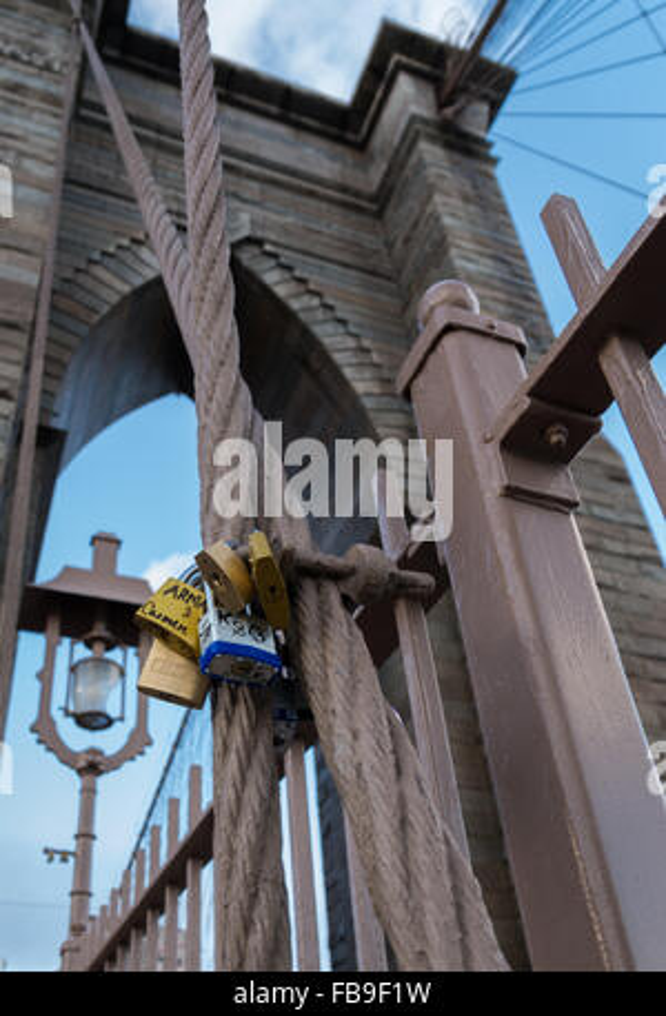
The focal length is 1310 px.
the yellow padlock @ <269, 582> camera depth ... 717 mm.
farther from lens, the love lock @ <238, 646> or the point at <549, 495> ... The point at <549, 495>.
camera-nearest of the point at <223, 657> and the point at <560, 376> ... The point at <223, 657>.
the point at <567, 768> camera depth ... 808 mm.
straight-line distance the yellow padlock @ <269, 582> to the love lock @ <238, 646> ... 40 mm.
